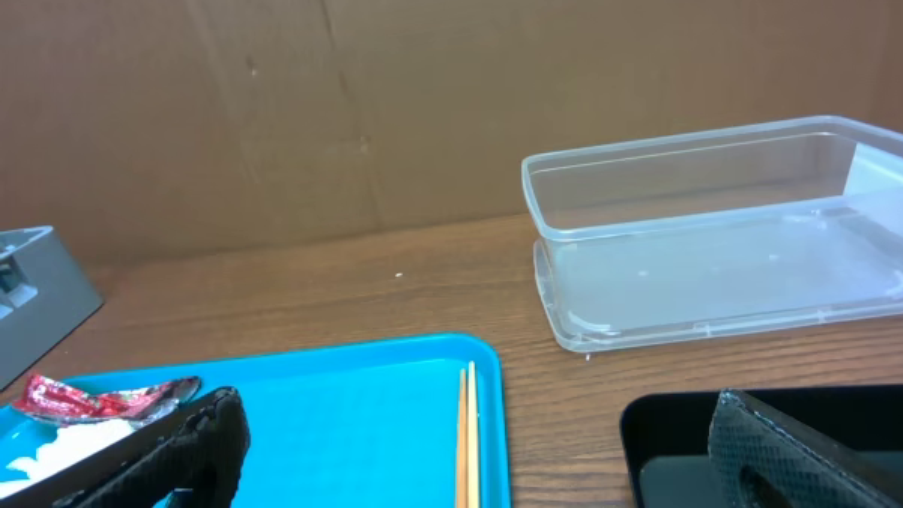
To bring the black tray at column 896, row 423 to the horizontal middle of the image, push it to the left.
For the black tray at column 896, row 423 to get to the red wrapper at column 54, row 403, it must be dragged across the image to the left.
